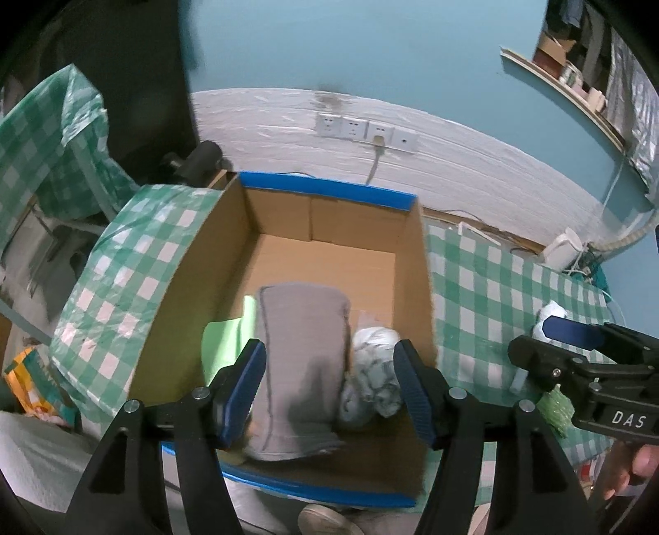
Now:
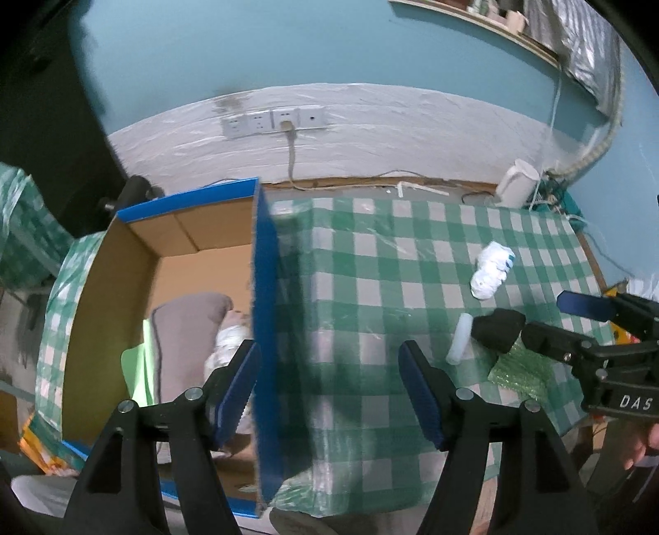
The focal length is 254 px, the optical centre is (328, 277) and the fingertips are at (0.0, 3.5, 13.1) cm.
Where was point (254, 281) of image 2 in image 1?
[432, 293]
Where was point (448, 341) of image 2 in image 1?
[513, 374]
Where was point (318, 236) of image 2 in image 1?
[435, 261]
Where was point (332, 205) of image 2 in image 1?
[444, 236]
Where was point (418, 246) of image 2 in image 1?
[501, 290]
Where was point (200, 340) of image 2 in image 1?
[328, 333]
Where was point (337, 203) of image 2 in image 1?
[447, 235]
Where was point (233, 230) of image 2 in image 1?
[361, 232]
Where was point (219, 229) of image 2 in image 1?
[348, 227]
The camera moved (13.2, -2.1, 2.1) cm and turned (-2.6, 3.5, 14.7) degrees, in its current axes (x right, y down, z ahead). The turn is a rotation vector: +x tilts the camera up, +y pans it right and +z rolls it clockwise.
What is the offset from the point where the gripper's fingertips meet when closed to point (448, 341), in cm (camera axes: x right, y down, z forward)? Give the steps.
Match in image 1: (513, 374)
Lens distortion: too large to triangulate
Depth ≈ 28.0 cm
Right of the camera ≈ 14.8 cm
Down from the camera ≈ 7.9 cm
Offset = (right, down, depth) - fingertips = (14.8, 7.9, 28.0) - (0.0, 3.5, 13.1) = (14.8, 4.4, 14.9) cm
Between the fingers? no
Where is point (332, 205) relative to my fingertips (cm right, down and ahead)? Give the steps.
Match in image 1: (444, 236)
Lens distortion: too large to triangulate
Depth ≈ 35.5 cm
Right of the camera ≈ 0.6 cm
Down from the camera ≈ -10.3 cm
Offset = (right, down, depth) - fingertips = (0.6, -10.3, 35.5) - (0.0, 3.5, 13.1) = (0.6, -13.8, 22.4) cm
Between the fingers? no
